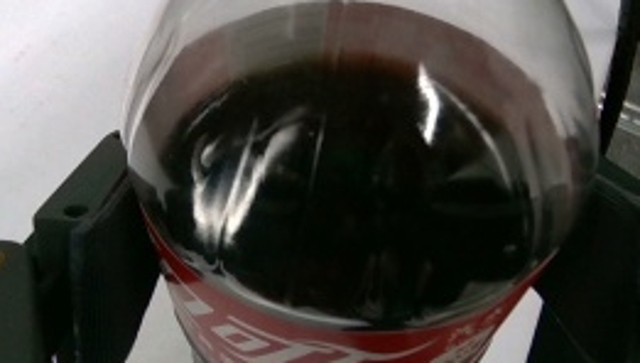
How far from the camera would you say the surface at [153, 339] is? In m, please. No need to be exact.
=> 0.19 m or so.
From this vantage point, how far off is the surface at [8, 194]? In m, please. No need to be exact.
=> 0.22 m from the camera.
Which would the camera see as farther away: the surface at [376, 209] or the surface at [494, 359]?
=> The surface at [494, 359] sits farther back.
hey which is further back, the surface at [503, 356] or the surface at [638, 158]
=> The surface at [638, 158] is deeper.
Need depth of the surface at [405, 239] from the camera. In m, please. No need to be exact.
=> The camera is 0.06 m from the surface at [405, 239].
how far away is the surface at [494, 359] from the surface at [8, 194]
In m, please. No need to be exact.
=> 0.20 m or so.
